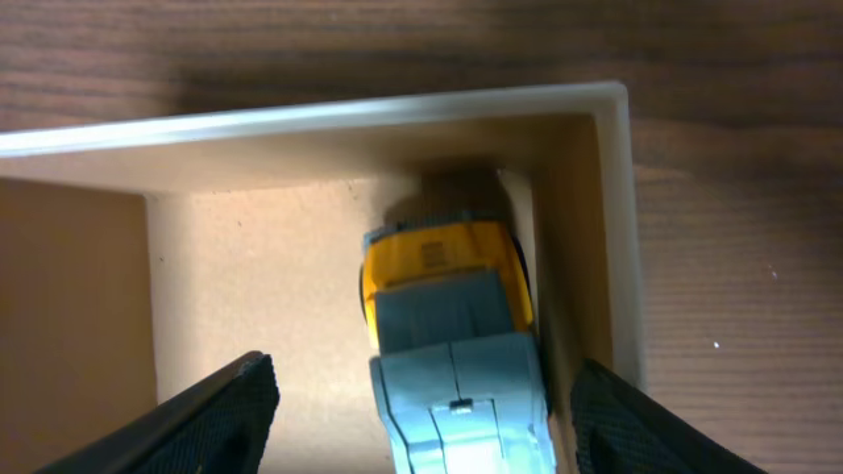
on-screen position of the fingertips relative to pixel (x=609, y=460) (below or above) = above
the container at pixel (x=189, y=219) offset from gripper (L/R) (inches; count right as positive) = -4.3
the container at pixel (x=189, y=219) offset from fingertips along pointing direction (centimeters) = 11.4
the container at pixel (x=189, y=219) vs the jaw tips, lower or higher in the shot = higher
